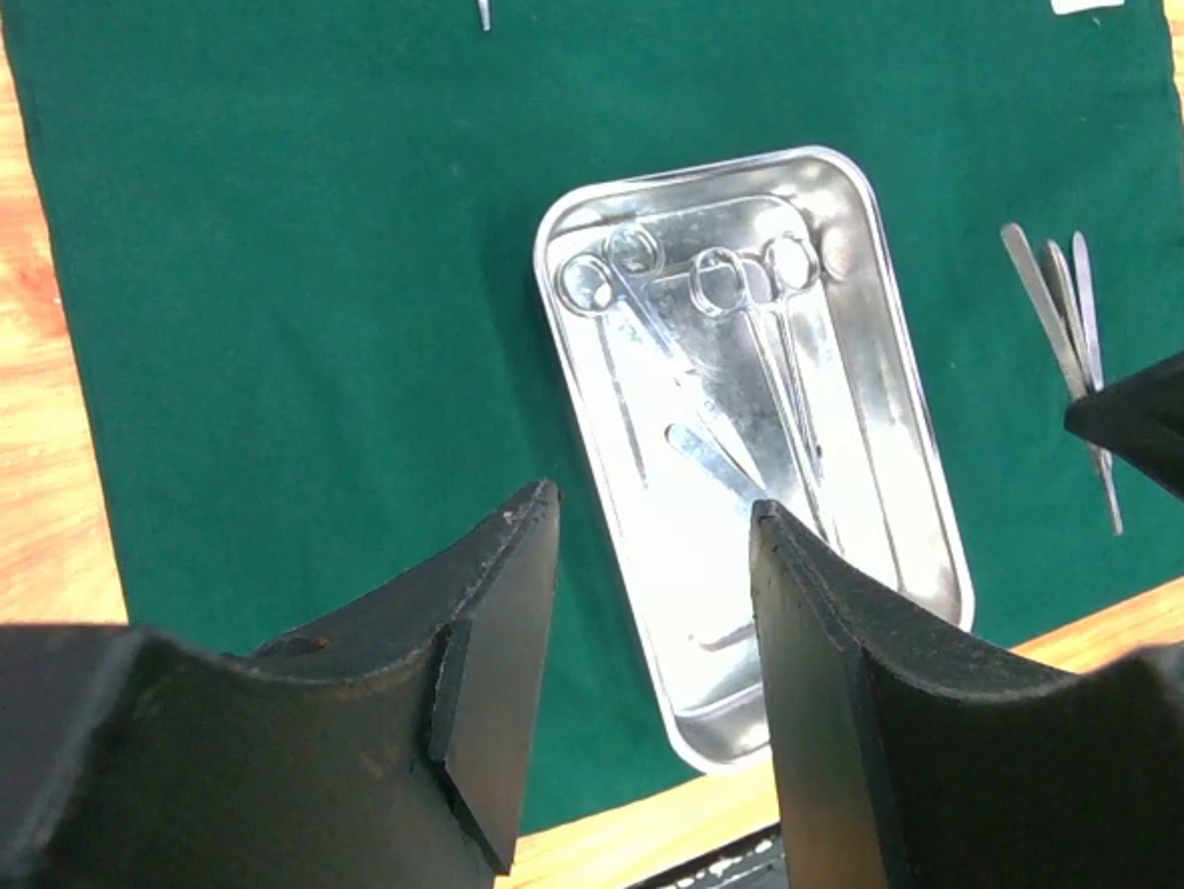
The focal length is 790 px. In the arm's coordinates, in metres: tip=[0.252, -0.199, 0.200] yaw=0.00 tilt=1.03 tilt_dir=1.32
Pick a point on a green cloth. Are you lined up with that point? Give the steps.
Green cloth: at (302, 175)
Going straight down, the gripper lands at: (482, 499)
Gap right in the picture ≈ -0.076 m
Gap up in the picture ≈ 0.122 m
Picture right, in the arm's axes = (cos(yaw), sin(yaw)) = (cos(0.00), sin(0.00)) = (1.000, 0.000)
Picture up, in the arm's axes = (-sin(yaw), cos(yaw)) = (0.000, 1.000)
Move = gap right · picture right + gap up · picture up = -0.076 · (1.000, 0.000) + 0.122 · (0.000, 1.000) = (-0.076, 0.122) m
Goal = tip + move = (0.252, -0.199) + (-0.076, 0.122) = (0.176, -0.077) m
Distance to move = √((-0.076)² + 0.122²) = 0.144 m
Lined up (within 0.02 m)? 0.144 ≥ 0.02, so no
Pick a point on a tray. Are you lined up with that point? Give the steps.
Tray: at (725, 306)
Going straight down, the gripper lands at: (482, 499)
Gap right in the picture ≈ 0.108 m
Gap up in the picture ≈ 0.092 m
Picture right, in the arm's axes = (cos(yaw), sin(yaw)) = (cos(0.00), sin(0.00)) = (1.000, 0.000)
Picture up, in the arm's axes = (-sin(yaw), cos(yaw)) = (0.000, 1.000)
Move = gap right · picture right + gap up · picture up = 0.108 · (1.000, 0.000) + 0.092 · (0.000, 1.000) = (0.108, 0.092) m
Goal = tip + move = (0.252, -0.199) + (0.108, 0.092) = (0.360, -0.107) m
Distance to move = √(0.108² + 0.092²) = 0.142 m
Lined up (within 0.02 m)? 0.142 ≥ 0.02, so no
